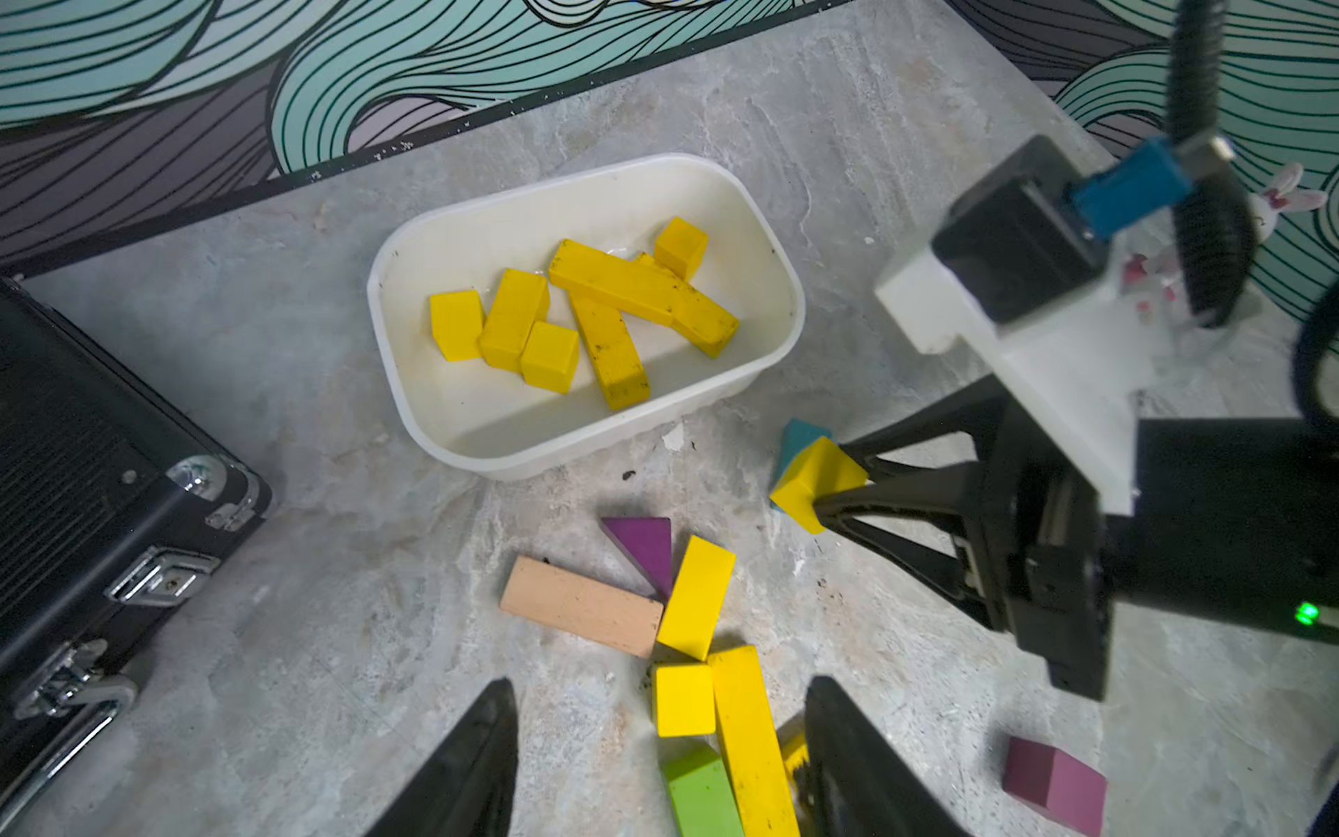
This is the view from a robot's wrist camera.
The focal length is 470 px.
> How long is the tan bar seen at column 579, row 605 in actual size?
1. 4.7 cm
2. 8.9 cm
2
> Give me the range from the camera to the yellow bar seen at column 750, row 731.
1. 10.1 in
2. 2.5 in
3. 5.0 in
1
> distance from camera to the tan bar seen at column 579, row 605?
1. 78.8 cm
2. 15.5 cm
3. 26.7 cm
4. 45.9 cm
3
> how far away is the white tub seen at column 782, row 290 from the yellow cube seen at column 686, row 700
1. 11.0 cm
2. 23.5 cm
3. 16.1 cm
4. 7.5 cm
2
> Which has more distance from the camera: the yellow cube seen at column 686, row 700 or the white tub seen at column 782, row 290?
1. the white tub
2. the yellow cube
1
